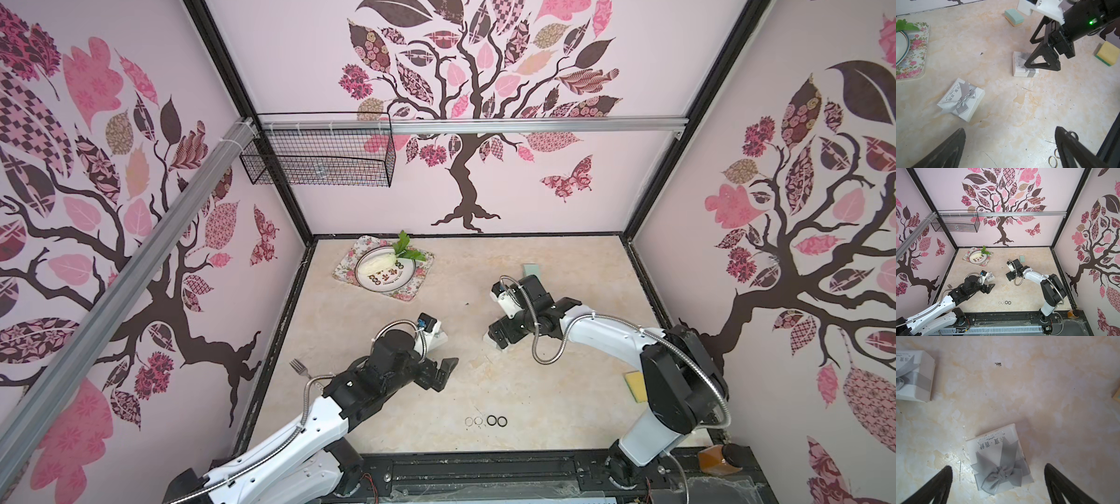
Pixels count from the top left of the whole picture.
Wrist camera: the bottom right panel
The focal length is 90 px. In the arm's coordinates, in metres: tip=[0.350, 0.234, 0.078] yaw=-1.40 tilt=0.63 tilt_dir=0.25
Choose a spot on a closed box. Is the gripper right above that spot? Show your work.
Closed box: at (994, 451)
Where the gripper would land: (999, 461)
Offset right in the picture ≈ -0.008 m
Offset up in the picture ≈ 0.012 m
Picture right, in the arm's axes = (cos(yaw), sin(yaw)) = (cos(-1.40), sin(-1.40)) = (0.170, -0.985)
Picture up, in the arm's axes = (-sin(yaw), cos(yaw)) = (0.985, 0.170)
Move = offset right × picture right + offset up × picture up = -0.008 × (0.170, -0.985) + 0.012 × (0.985, 0.170) = (0.010, 0.010) m
Target = tip + move = (0.350, 0.234) + (0.010, 0.010) = (0.360, 0.244) m
Distance to move = √(0.010² + 0.010²) = 0.014 m
Lined up (within 0.02 m)? 0.014 < 0.02, so yes
